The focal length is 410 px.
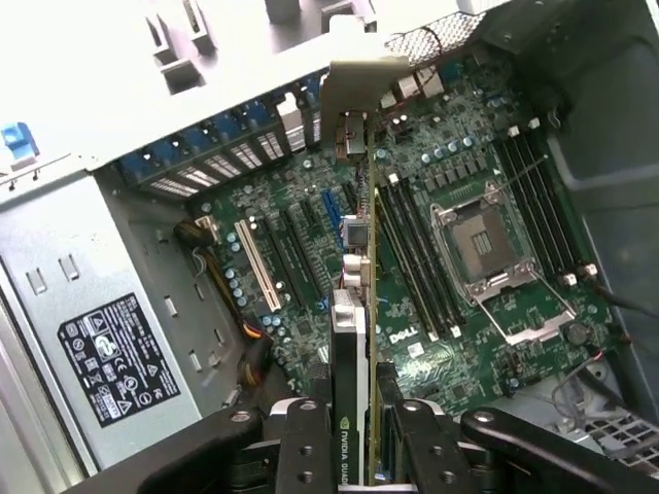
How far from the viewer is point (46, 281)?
22.9cm

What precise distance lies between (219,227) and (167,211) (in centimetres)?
6.0

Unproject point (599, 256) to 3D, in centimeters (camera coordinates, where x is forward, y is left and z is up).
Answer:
(37.3, -25.2, -0.4)

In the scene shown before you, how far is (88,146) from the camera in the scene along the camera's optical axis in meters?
0.221

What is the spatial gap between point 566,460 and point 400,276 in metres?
0.298

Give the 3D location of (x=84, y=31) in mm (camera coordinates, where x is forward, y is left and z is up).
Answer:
(382, 232, 210)

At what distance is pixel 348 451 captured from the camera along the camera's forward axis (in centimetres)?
13.0

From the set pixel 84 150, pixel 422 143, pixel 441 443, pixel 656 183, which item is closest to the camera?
pixel 441 443

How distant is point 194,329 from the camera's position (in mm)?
278

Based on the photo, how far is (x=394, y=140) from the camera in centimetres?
37.3

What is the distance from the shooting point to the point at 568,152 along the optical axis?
360mm

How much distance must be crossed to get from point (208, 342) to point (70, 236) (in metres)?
0.117

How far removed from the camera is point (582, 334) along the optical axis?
14.88 inches

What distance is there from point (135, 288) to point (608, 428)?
0.426 meters

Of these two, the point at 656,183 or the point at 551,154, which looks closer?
the point at 656,183

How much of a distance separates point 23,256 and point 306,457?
228 millimetres

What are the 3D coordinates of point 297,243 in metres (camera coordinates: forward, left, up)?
(0.365, 0.028, 0.008)

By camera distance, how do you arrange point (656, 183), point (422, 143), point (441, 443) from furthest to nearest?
point (422, 143), point (656, 183), point (441, 443)

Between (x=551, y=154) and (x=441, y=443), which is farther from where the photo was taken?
(x=551, y=154)

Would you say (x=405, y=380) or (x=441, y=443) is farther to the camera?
(x=405, y=380)

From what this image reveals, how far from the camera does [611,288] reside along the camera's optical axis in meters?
0.374

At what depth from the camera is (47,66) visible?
381 mm

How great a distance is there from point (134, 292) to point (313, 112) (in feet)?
0.531
